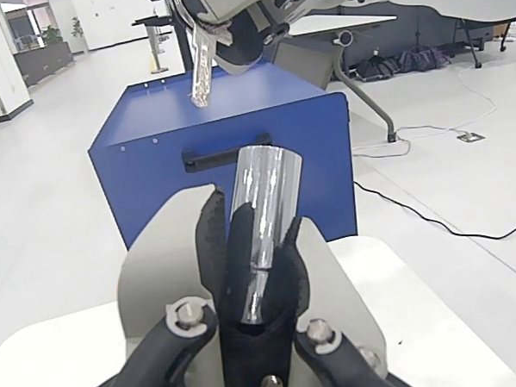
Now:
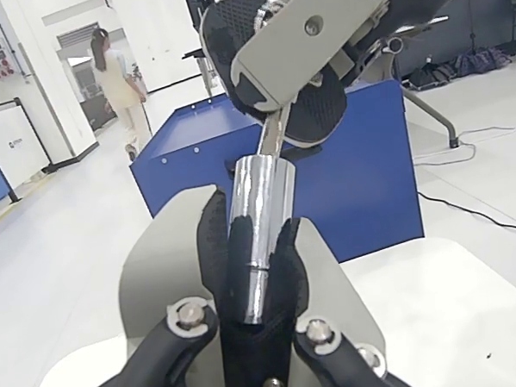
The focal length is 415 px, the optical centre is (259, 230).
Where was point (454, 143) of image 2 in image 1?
[392, 137]
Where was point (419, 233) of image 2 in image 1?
[353, 226]
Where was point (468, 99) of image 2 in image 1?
[408, 96]
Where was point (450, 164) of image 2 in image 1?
[387, 157]
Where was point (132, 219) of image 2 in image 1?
[71, 188]
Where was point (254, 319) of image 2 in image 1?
moved
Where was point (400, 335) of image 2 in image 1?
hidden
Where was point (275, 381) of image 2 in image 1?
moved
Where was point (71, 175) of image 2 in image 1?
[1, 134]
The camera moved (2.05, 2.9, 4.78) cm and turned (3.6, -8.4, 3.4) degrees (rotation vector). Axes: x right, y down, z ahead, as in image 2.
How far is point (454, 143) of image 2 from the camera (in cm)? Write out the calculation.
Match in image 1: (392, 137)
Lens distortion: small
Corrected for the turn = (392, 137) rotated by (-3.6, 8.4, -3.4) degrees = (455, 149)
Parallax in y = 149 - 143 = 6 px, too small to triangulate
Depth ~ 245.1 cm
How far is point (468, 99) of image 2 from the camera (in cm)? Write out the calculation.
Match in image 1: (408, 96)
Lens distortion: small
Corrected for the turn = (408, 96) rotated by (-3.6, 8.4, -3.4) degrees = (469, 106)
Parallax in y = 106 - 99 = 7 px, too small to triangulate
Depth ~ 317.1 cm
